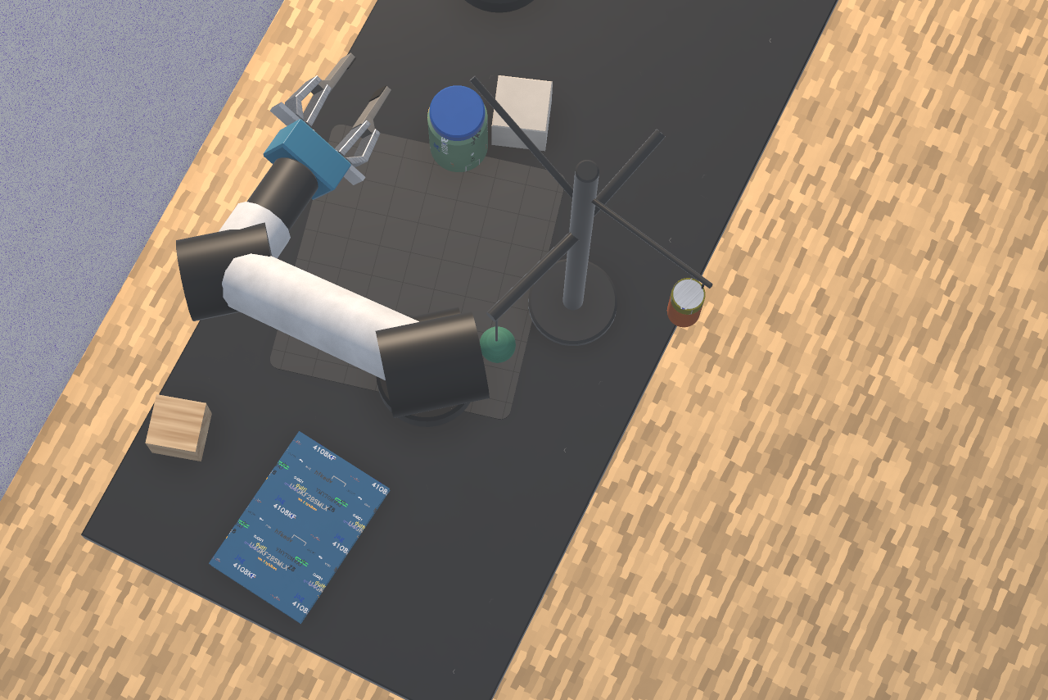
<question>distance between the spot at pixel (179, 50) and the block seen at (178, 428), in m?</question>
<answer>Taking depth into account, the spot at pixel (179, 50) and the block seen at (178, 428) are 0.9m apart.</answer>
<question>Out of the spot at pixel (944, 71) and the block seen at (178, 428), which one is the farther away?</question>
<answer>Checking the spot at pixel (944, 71) against the block seen at (178, 428), the farther from the camera turns out to be the spot at pixel (944, 71).</answer>
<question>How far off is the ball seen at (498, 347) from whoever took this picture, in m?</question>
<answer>The camera sees the ball seen at (498, 347) at a depth of 2.4m.</answer>
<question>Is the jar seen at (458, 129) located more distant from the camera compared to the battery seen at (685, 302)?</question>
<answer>Yes</answer>
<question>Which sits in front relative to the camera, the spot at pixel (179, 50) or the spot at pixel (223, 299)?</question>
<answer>Between the spot at pixel (179, 50) and the spot at pixel (223, 299), the one that comes first in depth is the spot at pixel (223, 299).</answer>
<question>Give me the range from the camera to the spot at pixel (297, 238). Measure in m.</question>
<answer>The spot at pixel (297, 238) has a depth from the camera of 2.6m.</answer>
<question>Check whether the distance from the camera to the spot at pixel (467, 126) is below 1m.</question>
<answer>No</answer>
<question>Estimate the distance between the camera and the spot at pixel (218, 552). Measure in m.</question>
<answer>Along the camera's viewing axis, the spot at pixel (218, 552) is 2.5m out.</answer>
